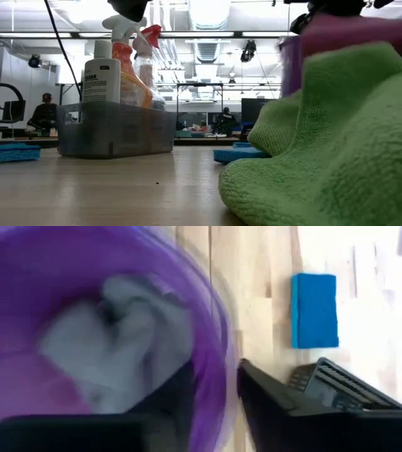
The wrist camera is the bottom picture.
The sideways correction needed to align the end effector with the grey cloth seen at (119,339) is eight centimetres left.
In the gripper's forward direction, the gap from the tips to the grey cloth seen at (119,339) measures six centimetres.
